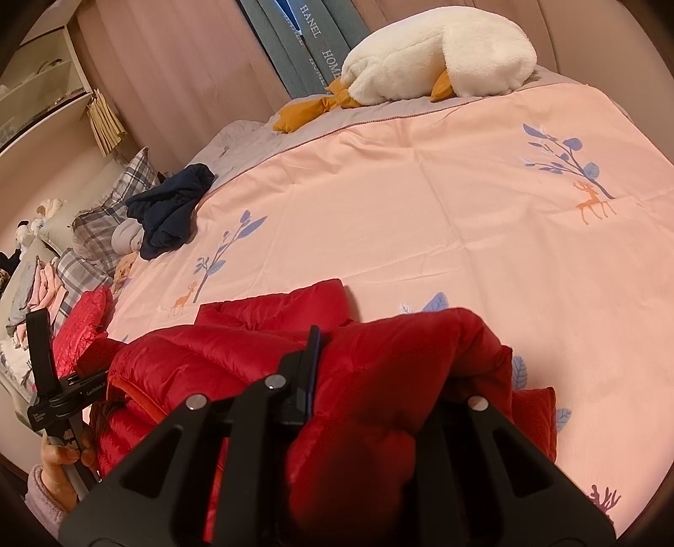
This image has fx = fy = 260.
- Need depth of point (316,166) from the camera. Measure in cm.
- about 46.0 cm
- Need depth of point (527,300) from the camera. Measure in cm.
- about 16.0 cm
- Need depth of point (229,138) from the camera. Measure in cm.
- about 106.5 cm
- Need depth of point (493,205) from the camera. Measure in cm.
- about 24.0 cm
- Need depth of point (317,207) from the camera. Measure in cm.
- about 39.7 cm
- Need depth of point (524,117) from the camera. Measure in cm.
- about 31.1 cm
